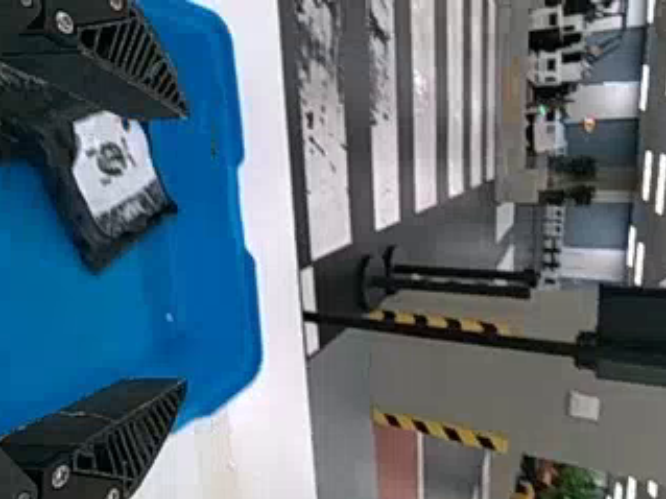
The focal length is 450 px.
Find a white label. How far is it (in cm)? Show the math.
Location: (113, 172)
Edges: (92, 115), (127, 197)
Size in the image = √((127 − 92)² + (197 − 115)²) = 89 px
Physical size ≈ 6.1 cm
Depth = focal length × physical size / size in the image = 450 × 6.1 / 89 = 30.8 cm
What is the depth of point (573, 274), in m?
11.970
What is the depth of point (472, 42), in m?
4.633
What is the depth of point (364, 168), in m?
2.518
